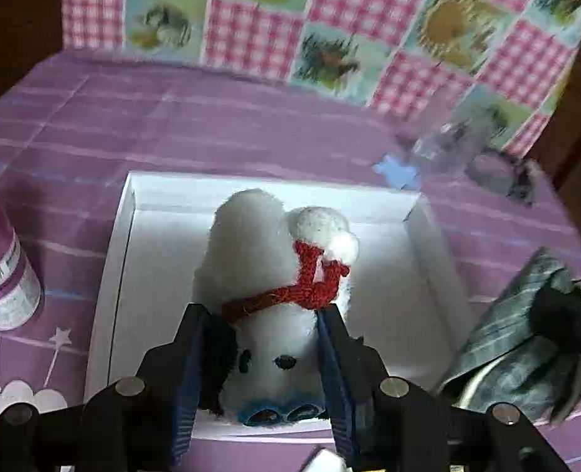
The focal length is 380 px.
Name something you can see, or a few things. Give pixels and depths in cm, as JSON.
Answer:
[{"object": "white open box", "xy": [121, 272], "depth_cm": 27.1}, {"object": "white plush dog", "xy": [283, 291], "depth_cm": 10.9}]

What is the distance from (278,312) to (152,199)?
0.233 m

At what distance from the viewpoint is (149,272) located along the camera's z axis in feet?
0.908

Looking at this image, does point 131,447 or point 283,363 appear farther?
point 283,363

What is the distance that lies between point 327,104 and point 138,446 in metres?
0.505

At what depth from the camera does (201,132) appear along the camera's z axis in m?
0.412

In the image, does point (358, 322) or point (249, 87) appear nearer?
point (358, 322)

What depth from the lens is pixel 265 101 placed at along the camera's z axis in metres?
0.480

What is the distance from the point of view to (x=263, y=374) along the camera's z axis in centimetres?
10.2

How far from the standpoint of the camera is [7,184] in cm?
29.9

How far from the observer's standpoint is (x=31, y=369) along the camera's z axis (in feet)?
0.668

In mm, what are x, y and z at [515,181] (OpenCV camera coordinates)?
(318, -72, 467)

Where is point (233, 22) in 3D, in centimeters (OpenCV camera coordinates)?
(-7.1, -27.8, 43.8)

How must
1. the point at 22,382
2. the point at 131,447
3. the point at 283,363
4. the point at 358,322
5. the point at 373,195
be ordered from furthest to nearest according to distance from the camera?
the point at 373,195, the point at 358,322, the point at 22,382, the point at 283,363, the point at 131,447

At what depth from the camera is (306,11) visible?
0.415 m

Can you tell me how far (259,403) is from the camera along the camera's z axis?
0.323 feet

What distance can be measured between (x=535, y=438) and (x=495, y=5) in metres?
0.478

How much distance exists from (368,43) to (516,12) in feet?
0.675
